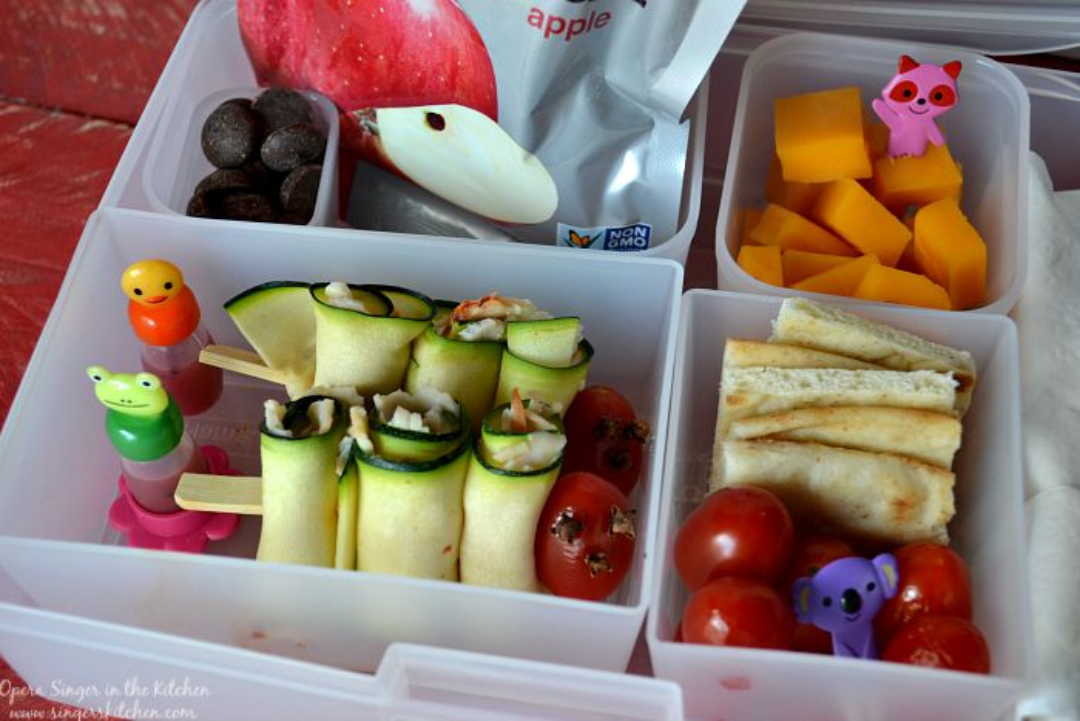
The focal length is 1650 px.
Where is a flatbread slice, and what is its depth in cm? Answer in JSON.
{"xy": [843, 490], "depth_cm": 38.8}
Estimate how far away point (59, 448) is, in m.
0.408
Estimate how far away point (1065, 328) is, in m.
0.418
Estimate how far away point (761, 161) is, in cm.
48.3
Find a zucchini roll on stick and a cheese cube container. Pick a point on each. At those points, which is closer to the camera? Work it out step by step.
Zucchini roll on stick: at (509, 493), depth: about 37.5 cm
Cheese cube container: at (870, 70), depth: about 47.4 cm
Compare the depths: 37.5 < 47.4
Answer: zucchini roll on stick
